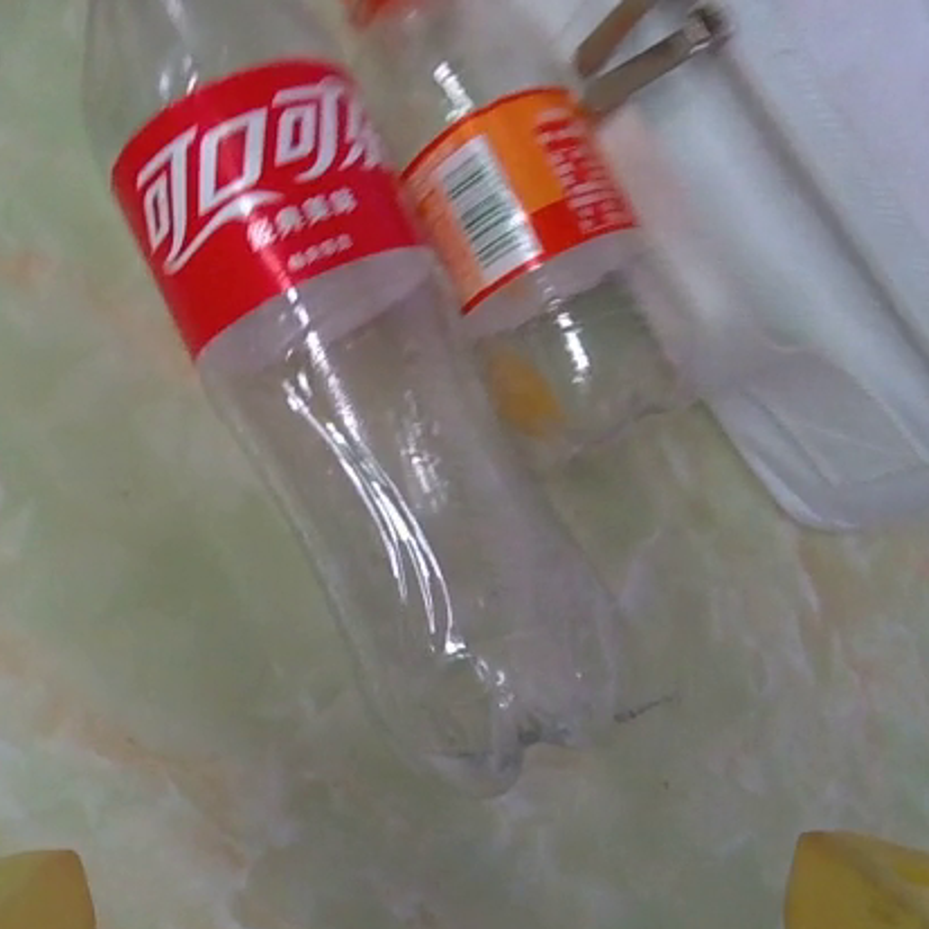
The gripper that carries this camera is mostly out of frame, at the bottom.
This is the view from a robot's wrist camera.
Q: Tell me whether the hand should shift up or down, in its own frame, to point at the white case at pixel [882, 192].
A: up
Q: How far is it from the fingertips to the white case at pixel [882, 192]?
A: about 21 centimeters
